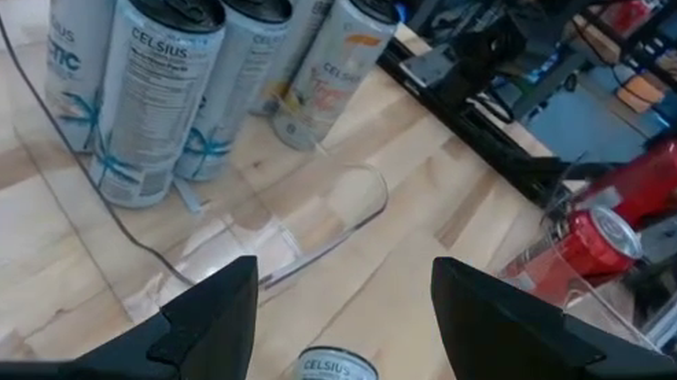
In this image, is pixel (371, 232) over 1 m away from the camera? Reply YES or NO.
Answer:
NO
How far into the scene is pixel (478, 317), counting from the camera?
Answer:
0.083 m
What's the straight distance from pixel (478, 317) over to pixel (371, 232)?
Answer:
0.358 m
